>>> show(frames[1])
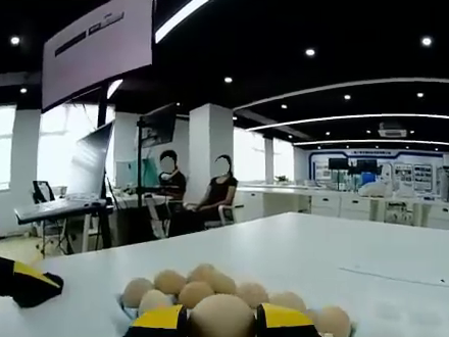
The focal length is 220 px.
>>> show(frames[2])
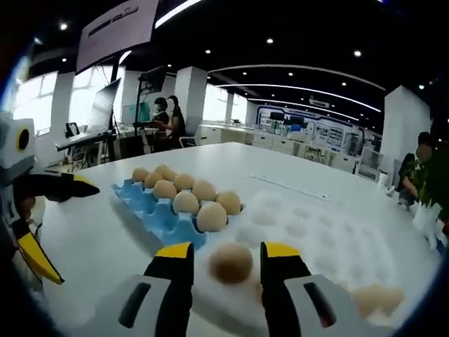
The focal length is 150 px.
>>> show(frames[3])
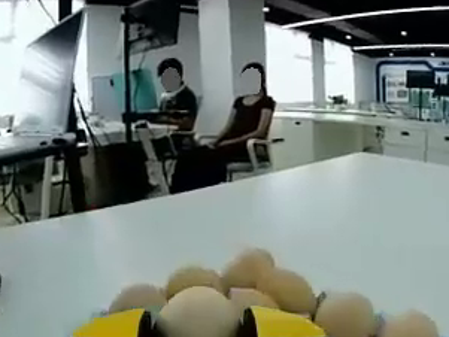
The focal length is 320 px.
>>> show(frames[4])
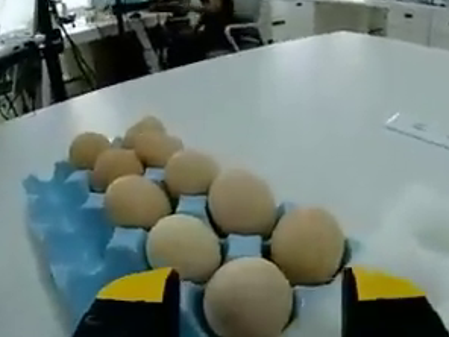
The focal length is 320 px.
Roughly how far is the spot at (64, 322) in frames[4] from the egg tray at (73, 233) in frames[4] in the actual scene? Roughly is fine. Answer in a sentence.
They're about 6 centimetres apart.
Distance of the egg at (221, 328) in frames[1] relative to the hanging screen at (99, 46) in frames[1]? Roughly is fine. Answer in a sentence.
The distance is about 84 centimetres.
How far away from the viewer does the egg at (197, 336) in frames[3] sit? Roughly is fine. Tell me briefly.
Roughly 10 centimetres.
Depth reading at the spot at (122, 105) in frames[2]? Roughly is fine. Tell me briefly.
Approximately 331 centimetres.
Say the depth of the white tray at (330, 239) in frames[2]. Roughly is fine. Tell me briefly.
Approximately 16 centimetres.
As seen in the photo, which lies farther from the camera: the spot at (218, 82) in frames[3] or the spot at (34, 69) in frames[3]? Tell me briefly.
Probably the spot at (218, 82) in frames[3].
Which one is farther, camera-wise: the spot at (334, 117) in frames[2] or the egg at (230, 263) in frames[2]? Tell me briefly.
The spot at (334, 117) in frames[2].
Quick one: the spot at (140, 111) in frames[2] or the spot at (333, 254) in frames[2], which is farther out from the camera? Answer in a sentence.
The more distant is the spot at (140, 111) in frames[2].
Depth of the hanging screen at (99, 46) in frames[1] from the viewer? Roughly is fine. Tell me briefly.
About 57 centimetres.
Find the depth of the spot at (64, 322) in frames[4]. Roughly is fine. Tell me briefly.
17 centimetres or so.
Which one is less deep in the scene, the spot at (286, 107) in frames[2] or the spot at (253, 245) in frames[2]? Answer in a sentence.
The spot at (253, 245) in frames[2] is closer to the camera.
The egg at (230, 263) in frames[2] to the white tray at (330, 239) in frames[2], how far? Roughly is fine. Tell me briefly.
Looks like 16 centimetres.
